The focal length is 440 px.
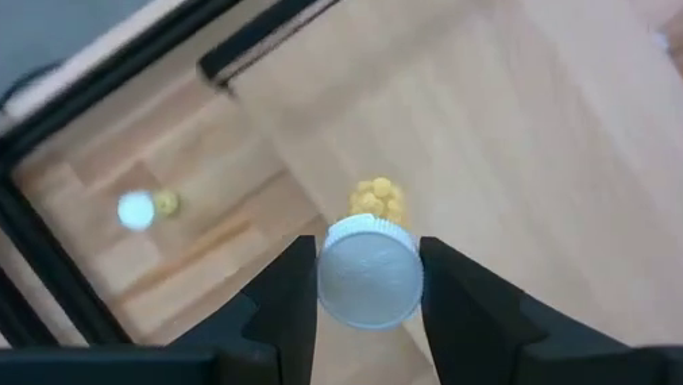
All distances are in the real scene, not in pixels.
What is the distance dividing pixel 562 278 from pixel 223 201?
0.259m

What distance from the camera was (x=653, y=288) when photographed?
0.791 feet

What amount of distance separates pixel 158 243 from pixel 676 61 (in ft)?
1.537

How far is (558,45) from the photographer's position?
0.742 feet

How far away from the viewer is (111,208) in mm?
366

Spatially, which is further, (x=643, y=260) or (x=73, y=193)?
(x=73, y=193)

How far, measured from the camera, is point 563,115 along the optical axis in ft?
0.754

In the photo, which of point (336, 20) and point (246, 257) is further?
point (246, 257)

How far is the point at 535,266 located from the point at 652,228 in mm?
67

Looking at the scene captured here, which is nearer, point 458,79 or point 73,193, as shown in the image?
point 458,79

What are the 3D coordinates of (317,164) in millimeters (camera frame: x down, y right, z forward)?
(-15, -13, 226)

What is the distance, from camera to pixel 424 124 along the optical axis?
0.227m

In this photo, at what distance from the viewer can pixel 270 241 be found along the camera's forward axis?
0.374 m

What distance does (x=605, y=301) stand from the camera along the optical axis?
241mm

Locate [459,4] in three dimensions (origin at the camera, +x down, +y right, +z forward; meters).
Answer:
(-0.096, 0.060, 0.222)

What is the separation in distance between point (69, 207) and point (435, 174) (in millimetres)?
312

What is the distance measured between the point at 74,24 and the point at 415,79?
1251mm

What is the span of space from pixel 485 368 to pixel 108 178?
36.8 centimetres

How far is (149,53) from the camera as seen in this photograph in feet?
1.127

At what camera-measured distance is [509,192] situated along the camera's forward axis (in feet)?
0.763

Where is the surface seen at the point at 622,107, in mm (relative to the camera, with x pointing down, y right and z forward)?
(-45, 148, 231)
